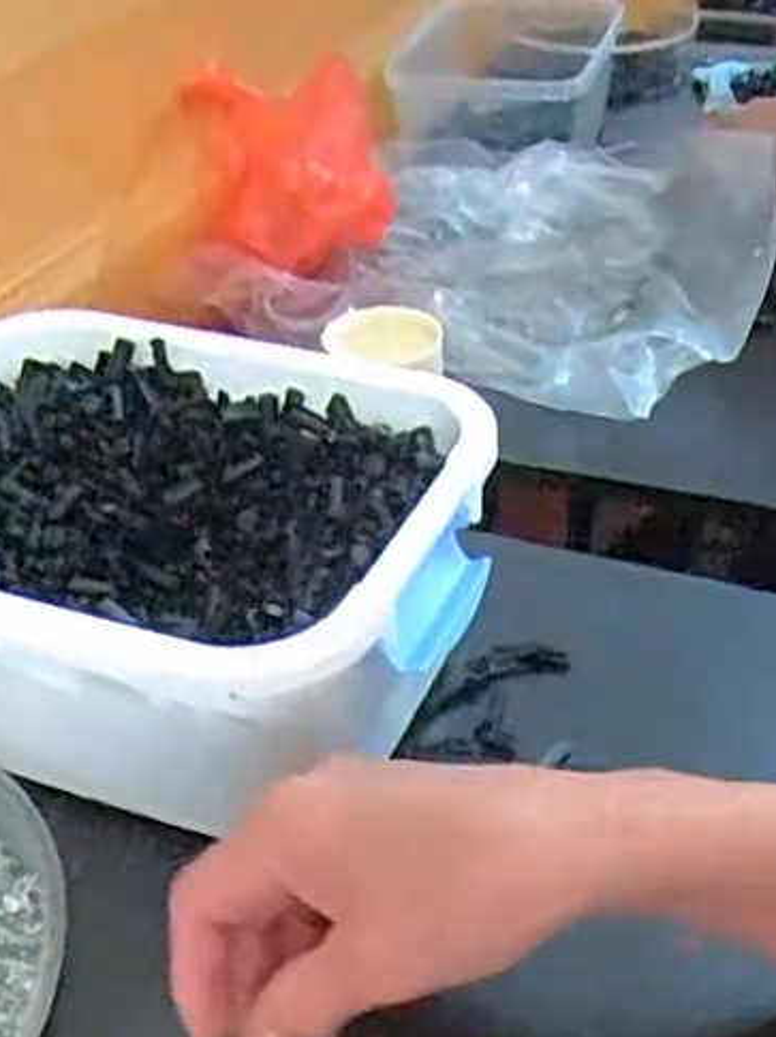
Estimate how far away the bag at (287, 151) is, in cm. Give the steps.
Opposite edges: (182, 84), (381, 239)
True size ≈ 15.4 cm
Apparent size = √((381 − 182)² + (239 − 84)²) = 252 px
Focal length ≈ 1200 px
Depth = focal length × true size / apparent size = 1200 × 15.4 / 252 = 73.3 cm
